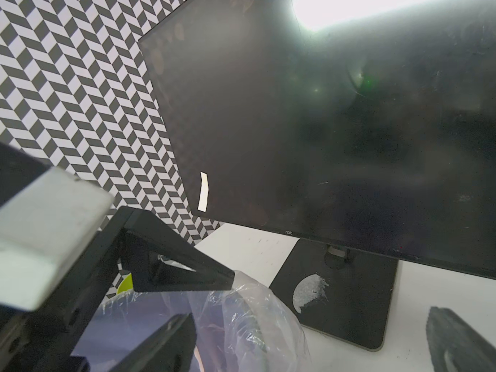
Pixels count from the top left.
fingers to the black monitor forward along the gripper's axis: 185 millimetres
hand-cam up/down offset from the gripper axis to the black monitor: 22 millimetres up
sideways move to the pale pink sticky note: 175 millimetres left
